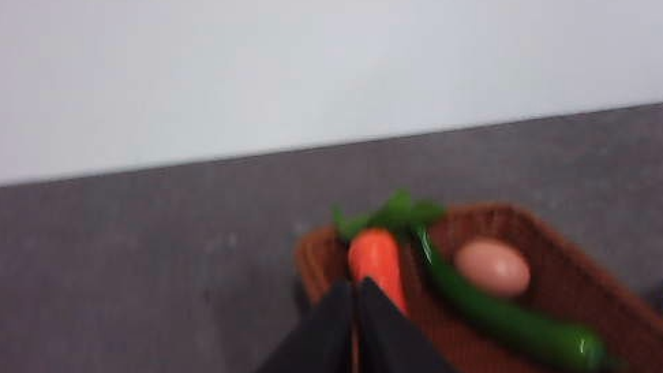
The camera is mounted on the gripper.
the egg width, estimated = 55 millimeters
real distance the green pepper at x=570, y=349 to the carrot at x=374, y=257 = 140 millimeters
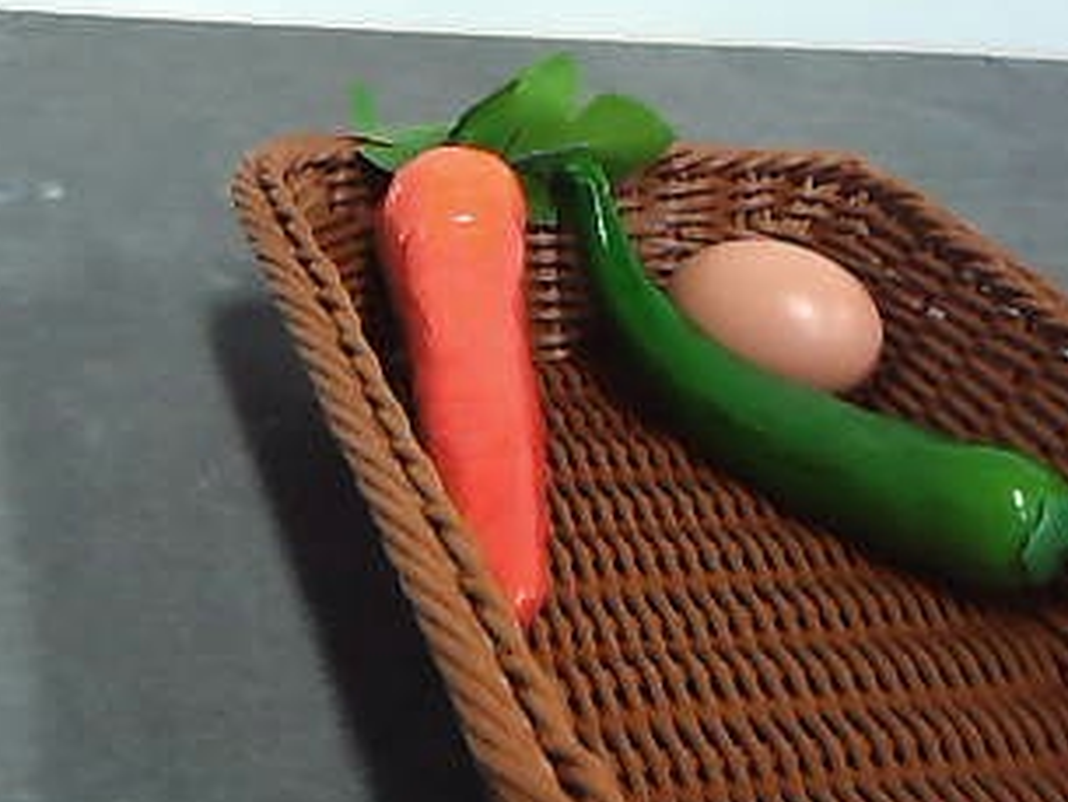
real distance the green pepper at x=975, y=513 to the carrot at x=453, y=222 = 139 millimeters
